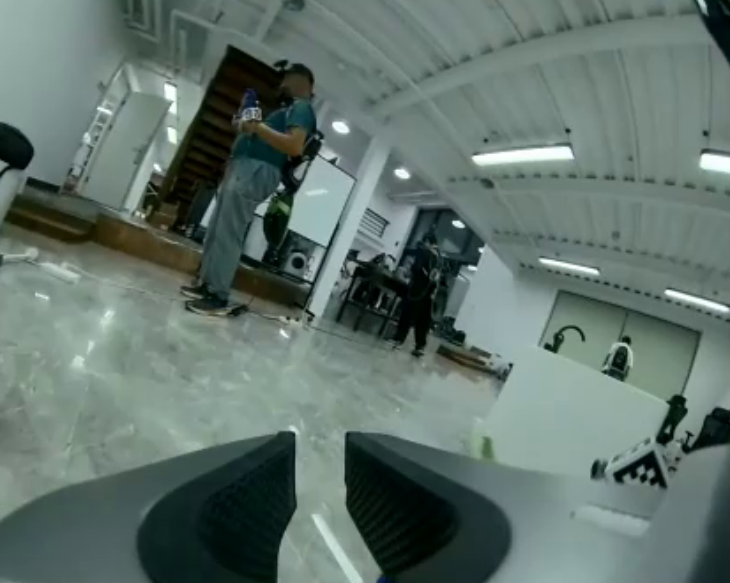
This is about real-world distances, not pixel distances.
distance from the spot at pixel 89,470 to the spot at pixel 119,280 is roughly 141cm
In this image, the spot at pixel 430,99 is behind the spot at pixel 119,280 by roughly 134cm.
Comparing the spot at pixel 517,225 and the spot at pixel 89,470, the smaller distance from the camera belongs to the spot at pixel 89,470.
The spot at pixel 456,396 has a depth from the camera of 212cm.
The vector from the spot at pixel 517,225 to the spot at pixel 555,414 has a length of 457cm.
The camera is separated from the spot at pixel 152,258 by 209cm.
